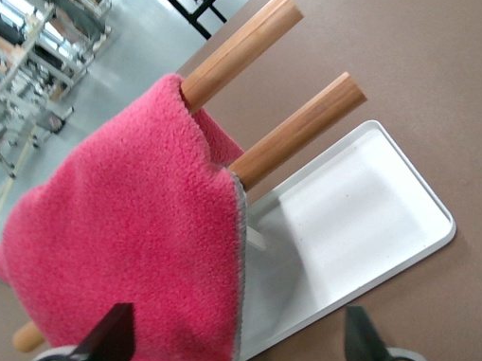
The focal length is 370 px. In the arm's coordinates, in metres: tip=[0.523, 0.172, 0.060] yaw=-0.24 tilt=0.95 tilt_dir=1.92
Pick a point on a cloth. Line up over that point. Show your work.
Cloth: pixel (137, 222)
Where the gripper would land: (240, 312)
Error right in the picture ≈ -0.026 m
Error up in the picture ≈ 0.037 m
Picture right, in the arm's axes = (cos(yaw), sin(yaw)) = (cos(-0.24), sin(-0.24)) = (0.971, -0.238)
Picture up, in the arm's axes = (-sin(yaw), cos(yaw)) = (0.238, 0.971)
Move = error right × picture right + error up × picture up = -0.026 × (0.971, -0.238) + 0.037 × (0.238, 0.971) = (-0.016, 0.042) m
New position = tip + move = (0.523, 0.172) + (-0.016, 0.042) = (0.507, 0.214) m
Length of the move = √((-0.016)² + 0.042²) = 0.045 m
Lined up to begin with (within 0.02 m)? 0.045 ≥ 0.02, so no
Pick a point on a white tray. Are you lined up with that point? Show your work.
White tray: pixel (356, 217)
Where the gripper would land: (240, 312)
Error right in the picture ≈ 0.034 m
Error up in the picture ≈ 0.069 m
Picture right, in the arm's axes = (cos(yaw), sin(yaw)) = (cos(-0.24), sin(-0.24)) = (0.971, -0.238)
Picture up, in the arm's axes = (-sin(yaw), cos(yaw)) = (0.238, 0.971)
Move = error right × picture right + error up × picture up = 0.034 × (0.971, -0.238) + 0.069 × (0.238, 0.971) = (0.049, 0.059) m
New position = tip + move = (0.523, 0.172) + (0.049, 0.059) = (0.572, 0.231) m
Length of the move = √(0.049² + 0.059²) = 0.077 m
Lined up (within 0.02 m)? 0.077 ≥ 0.02, so no
